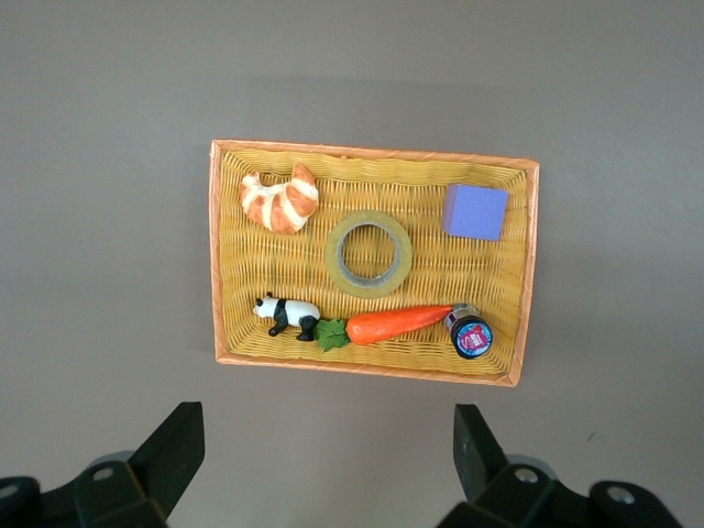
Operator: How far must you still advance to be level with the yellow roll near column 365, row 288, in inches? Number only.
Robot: 15
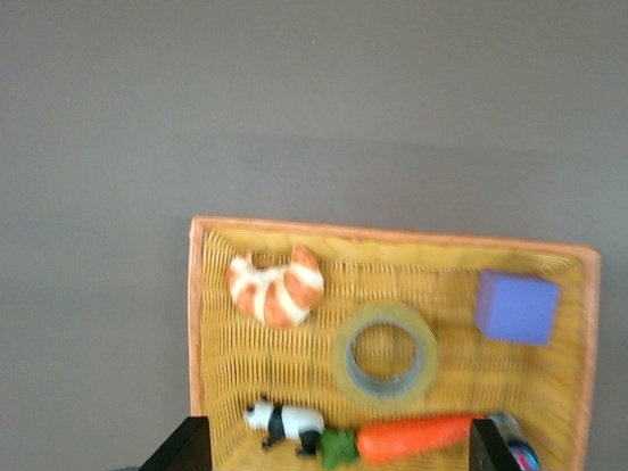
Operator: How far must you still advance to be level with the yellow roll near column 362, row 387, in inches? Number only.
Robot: 11
